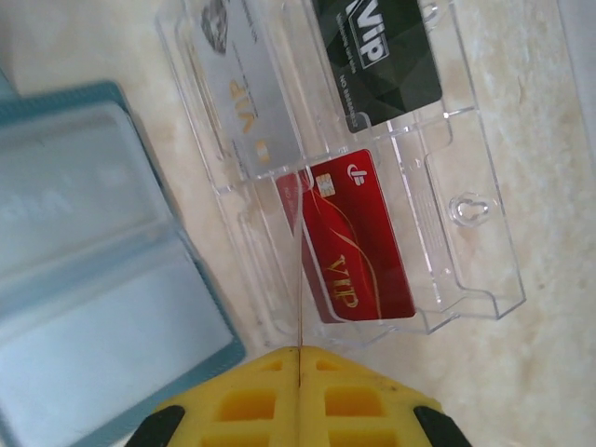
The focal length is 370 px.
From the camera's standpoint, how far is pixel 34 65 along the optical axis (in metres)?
0.167

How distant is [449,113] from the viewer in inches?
12.13

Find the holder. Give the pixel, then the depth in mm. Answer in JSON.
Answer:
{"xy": [84, 270], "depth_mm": 164}

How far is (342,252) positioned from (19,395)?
0.155m

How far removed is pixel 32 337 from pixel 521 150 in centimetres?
41.0

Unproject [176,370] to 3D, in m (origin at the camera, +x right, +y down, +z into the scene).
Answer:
(-0.060, 0.071, 0.181)

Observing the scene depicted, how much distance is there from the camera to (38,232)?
15.7 cm

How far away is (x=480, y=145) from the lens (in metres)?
0.327

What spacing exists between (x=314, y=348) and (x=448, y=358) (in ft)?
0.816

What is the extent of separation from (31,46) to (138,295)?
125 mm

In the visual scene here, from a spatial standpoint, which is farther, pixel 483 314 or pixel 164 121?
pixel 483 314

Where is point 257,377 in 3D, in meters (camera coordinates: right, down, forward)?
(-0.008, 0.030, 0.074)

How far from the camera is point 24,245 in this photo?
0.506 feet

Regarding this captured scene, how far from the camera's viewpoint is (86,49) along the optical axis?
17.7cm

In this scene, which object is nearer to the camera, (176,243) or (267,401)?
(267,401)

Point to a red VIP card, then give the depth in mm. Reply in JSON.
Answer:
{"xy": [358, 237], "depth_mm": 182}

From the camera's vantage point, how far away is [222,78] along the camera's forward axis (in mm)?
189

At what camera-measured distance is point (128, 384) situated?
170 mm

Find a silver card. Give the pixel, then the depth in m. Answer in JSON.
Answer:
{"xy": [247, 93], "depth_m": 0.180}

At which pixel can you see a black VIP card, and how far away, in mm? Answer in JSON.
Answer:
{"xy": [377, 51], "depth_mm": 171}

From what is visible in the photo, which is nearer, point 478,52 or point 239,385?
point 239,385
